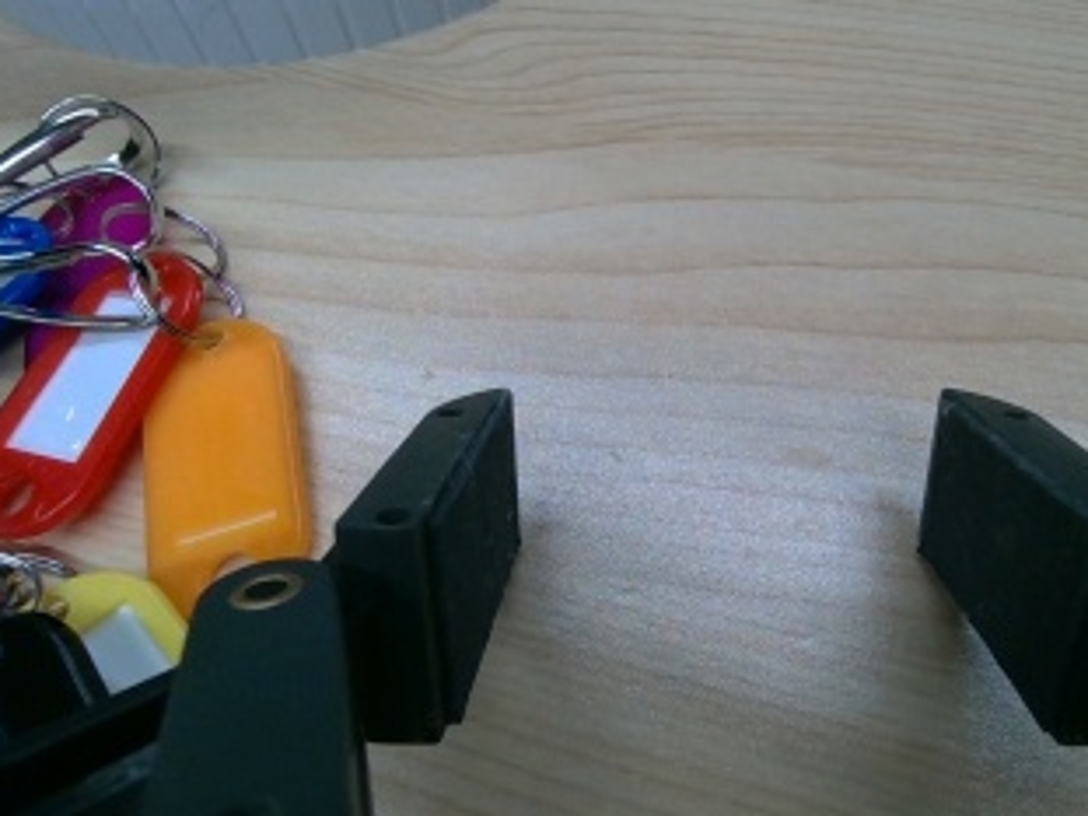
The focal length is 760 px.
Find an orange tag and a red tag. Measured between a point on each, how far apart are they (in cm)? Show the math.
Orange tag: pixel (225, 471), depth ≈ 10.6 cm
Red tag: pixel (40, 464), depth ≈ 10.5 cm
Gap across the image ≈ 2.5 cm
Depth gap = 10.6 - 10.5 = 0.1 cm
Straight-line distance = √(gap across the image² + depth gap²) = √(2.5² + 0.1²) = 2.5 cm
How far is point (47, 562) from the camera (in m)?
0.101
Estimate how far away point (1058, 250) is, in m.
0.133
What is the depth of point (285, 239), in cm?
13.4
